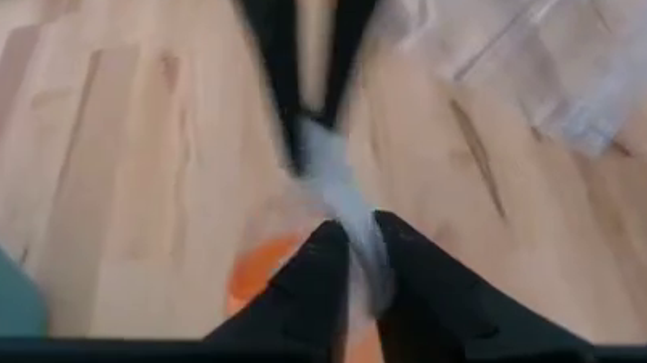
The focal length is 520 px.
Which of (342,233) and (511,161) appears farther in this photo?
(511,161)

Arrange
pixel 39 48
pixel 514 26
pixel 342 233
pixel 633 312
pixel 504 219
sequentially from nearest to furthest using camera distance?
pixel 342 233, pixel 633 312, pixel 504 219, pixel 514 26, pixel 39 48

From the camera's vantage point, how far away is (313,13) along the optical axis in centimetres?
41.7

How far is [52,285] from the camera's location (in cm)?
32.1

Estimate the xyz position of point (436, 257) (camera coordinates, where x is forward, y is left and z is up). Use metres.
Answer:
(0.084, -0.018, -0.012)

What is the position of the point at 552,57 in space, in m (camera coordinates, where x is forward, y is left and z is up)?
(0.364, -0.161, 0.088)

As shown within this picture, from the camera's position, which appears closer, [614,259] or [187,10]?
[614,259]

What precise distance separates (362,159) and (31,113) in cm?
26.5

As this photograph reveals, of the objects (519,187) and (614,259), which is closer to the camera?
(614,259)

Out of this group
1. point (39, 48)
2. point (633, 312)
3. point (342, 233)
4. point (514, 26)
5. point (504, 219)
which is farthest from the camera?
point (39, 48)

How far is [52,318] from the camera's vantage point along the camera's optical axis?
0.309 meters

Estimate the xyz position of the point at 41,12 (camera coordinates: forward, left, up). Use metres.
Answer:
(0.466, 0.261, 0.157)

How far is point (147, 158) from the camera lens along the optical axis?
0.363m

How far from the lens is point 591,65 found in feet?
1.170

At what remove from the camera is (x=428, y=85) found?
36.4 cm

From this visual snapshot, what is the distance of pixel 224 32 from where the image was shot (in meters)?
0.420

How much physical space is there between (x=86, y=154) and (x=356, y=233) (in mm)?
324

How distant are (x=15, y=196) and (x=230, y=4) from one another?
0.226m

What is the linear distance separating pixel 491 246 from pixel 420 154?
0.073m

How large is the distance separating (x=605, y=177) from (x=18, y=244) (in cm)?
37.2

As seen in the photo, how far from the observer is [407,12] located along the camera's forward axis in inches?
15.91

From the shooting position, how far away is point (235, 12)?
17.01 inches

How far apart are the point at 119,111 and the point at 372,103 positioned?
7.49 inches
